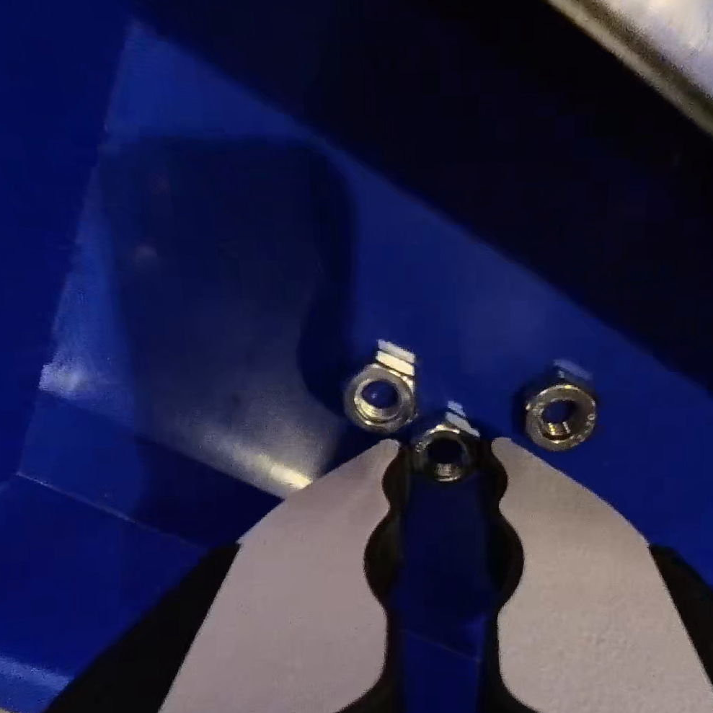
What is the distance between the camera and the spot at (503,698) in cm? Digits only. 6.1
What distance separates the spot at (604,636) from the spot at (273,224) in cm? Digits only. 10.1
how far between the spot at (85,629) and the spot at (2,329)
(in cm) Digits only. 6.5
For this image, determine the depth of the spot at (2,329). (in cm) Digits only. 12.6
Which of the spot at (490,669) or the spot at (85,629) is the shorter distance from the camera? spot at (490,669)
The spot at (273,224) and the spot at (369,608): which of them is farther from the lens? spot at (273,224)
